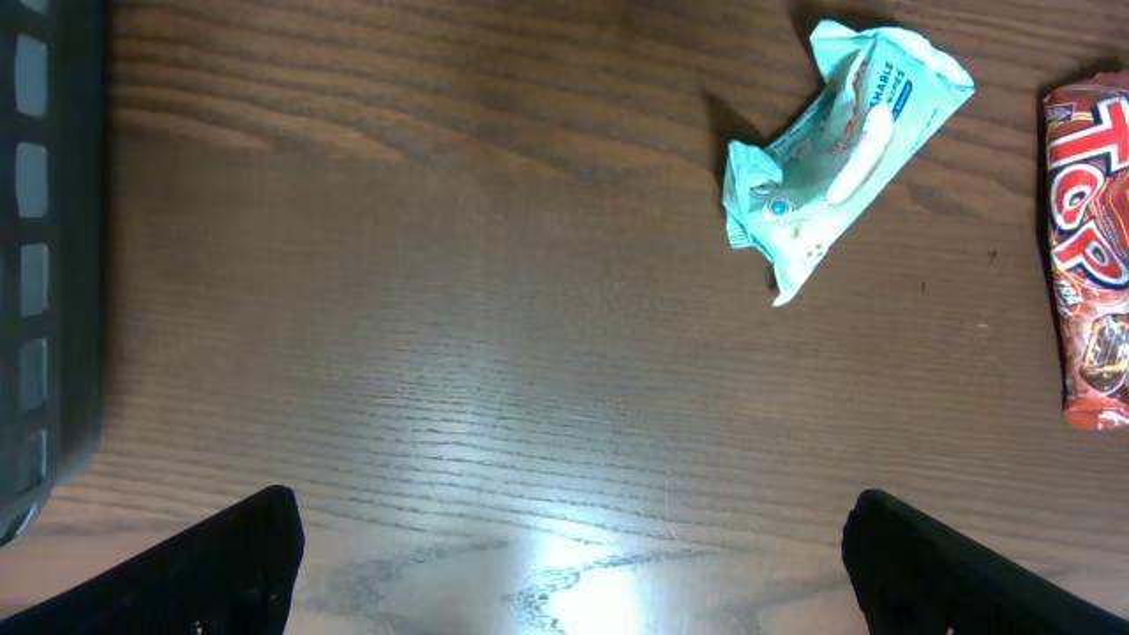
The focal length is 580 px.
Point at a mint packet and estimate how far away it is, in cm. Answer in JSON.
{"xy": [801, 186], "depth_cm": 24.0}
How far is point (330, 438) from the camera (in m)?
0.280
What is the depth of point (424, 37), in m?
0.259
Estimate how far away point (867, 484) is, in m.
0.295
